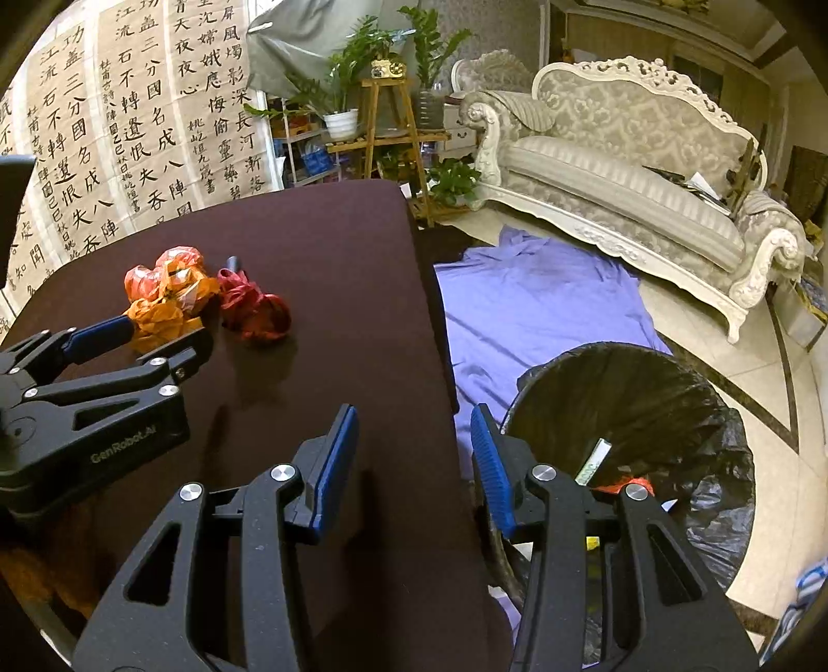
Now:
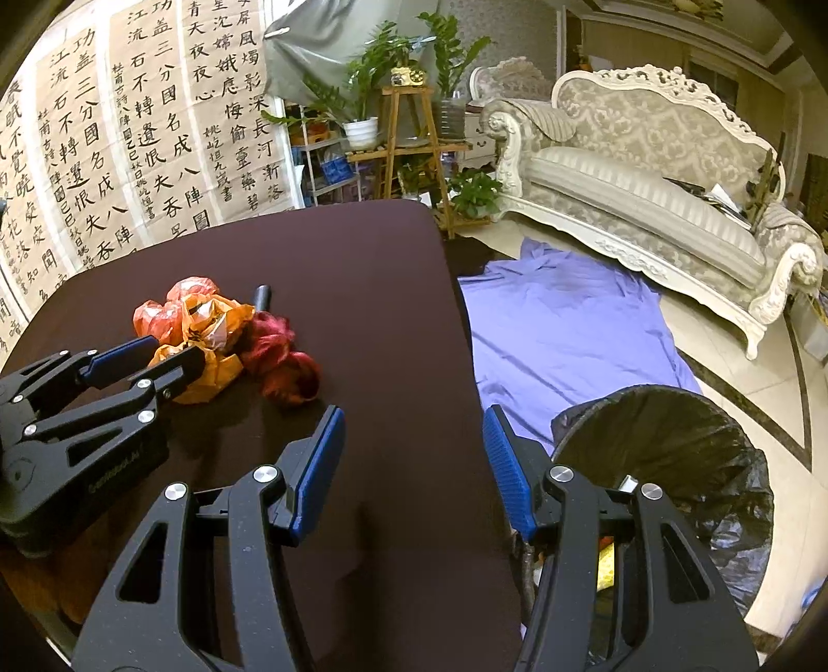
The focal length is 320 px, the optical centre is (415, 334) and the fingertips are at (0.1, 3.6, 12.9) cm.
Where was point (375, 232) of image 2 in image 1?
[347, 207]
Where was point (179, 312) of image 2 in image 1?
[162, 274]
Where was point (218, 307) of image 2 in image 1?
[193, 275]
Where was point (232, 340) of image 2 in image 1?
[199, 306]
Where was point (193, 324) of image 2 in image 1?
[170, 284]
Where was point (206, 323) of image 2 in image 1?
[181, 286]
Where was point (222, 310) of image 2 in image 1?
[196, 278]
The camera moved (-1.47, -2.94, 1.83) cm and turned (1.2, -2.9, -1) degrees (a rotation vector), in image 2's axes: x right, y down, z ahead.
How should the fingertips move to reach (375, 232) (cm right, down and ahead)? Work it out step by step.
Match in image 1: (347, 207)
Lens distortion: too large to triangulate
Estimated depth ≈ 29.8 cm
Right of the camera ≈ -3.8 cm
Down from the camera ≈ -9.9 cm
From the fingertips = (right, down, depth) − fingertips = (-3.8, -9.9, 29.8) − (0.1, 3.6, 12.9) = (-3.9, -13.5, 16.9) cm
Would the fingertips close on that exact spot? no
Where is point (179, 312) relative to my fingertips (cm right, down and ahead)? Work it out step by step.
Match in image 1: (162, 274)
Lens distortion: too large to triangulate
Estimated depth ≈ 16.9 cm
Right of the camera ≈ -15.6 cm
Down from the camera ≈ -1.5 cm
From the fingertips = (right, down, depth) − fingertips = (-15.6, -1.5, 16.9) − (0.1, 3.6, 12.9) = (-15.7, -5.1, 4.0) cm
Would the fingertips close on that exact spot? no
